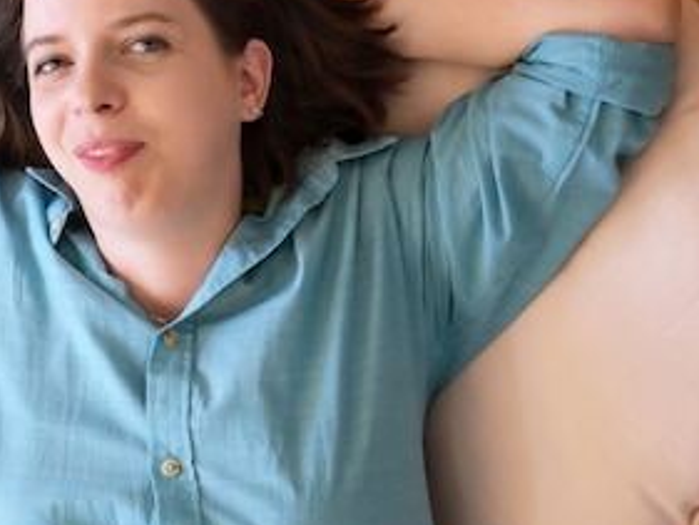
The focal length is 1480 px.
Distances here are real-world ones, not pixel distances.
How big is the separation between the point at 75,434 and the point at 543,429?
44 cm

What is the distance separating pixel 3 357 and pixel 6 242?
11cm

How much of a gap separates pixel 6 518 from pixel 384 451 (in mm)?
358

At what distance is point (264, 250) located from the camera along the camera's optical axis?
1.37m

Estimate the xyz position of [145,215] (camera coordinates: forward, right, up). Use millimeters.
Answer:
(1272, -176, 41)

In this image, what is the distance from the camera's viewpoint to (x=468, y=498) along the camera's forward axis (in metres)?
1.48

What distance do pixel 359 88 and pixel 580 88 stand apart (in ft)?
0.70

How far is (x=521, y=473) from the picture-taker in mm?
1457

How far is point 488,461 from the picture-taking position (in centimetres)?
146

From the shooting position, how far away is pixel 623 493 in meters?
1.44

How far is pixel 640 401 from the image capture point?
1.42 m

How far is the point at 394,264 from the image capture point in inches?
54.4

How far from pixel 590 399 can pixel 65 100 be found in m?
0.57

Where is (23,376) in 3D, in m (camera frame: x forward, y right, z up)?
(1.37, -0.30, -0.11)

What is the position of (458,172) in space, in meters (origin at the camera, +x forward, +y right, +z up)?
(1.36, 0.10, 0.08)

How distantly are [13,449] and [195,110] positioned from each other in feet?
1.19

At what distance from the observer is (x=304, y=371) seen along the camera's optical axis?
1.36m

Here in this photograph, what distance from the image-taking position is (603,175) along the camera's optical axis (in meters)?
1.36
